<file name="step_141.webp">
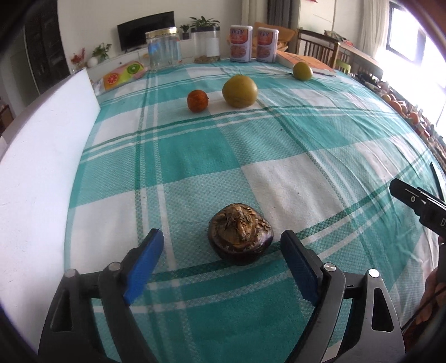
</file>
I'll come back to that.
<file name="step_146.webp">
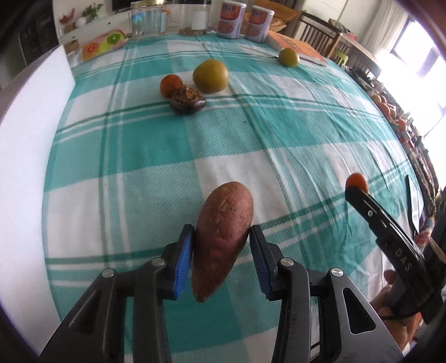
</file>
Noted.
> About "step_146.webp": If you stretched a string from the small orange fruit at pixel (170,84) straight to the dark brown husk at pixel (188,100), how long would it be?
approx. 4.1 cm
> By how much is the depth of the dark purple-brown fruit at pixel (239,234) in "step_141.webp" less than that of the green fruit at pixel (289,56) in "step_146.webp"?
19.4 cm
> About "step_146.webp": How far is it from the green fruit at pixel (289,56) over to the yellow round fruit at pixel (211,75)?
approx. 25.1 cm
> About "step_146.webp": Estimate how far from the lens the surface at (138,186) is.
approx. 14.8 cm
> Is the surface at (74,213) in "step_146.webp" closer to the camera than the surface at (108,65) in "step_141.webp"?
yes
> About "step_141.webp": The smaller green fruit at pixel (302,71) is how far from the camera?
approx. 31.3 cm
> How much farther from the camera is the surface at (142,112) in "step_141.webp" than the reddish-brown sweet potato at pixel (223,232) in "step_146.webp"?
13.1 cm
